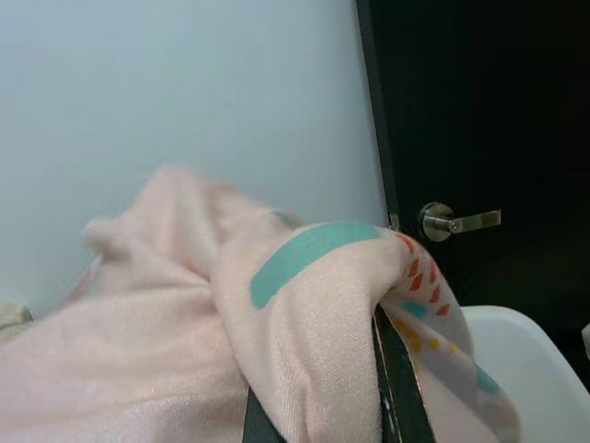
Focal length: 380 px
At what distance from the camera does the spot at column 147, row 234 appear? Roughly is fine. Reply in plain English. Looks like 151 millimetres.
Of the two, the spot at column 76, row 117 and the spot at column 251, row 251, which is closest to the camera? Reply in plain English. I'd say the spot at column 251, row 251.
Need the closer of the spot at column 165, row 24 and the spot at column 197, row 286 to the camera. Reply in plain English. Going with the spot at column 197, row 286.
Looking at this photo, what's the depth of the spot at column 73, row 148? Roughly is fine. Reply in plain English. It's 537 millimetres away.
